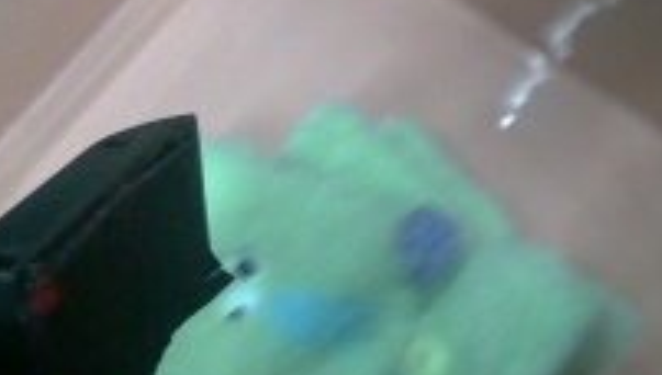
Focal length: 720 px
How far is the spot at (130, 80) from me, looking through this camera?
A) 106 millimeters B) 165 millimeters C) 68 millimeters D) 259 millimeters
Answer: D
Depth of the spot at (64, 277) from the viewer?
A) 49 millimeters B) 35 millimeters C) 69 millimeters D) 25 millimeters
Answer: C
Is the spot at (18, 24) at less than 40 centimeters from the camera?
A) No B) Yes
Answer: B
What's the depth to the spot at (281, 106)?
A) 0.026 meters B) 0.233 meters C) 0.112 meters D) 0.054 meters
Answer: B
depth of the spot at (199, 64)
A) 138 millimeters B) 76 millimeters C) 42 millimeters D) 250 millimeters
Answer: D
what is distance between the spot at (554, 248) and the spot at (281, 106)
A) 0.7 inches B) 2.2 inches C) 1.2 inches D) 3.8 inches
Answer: D
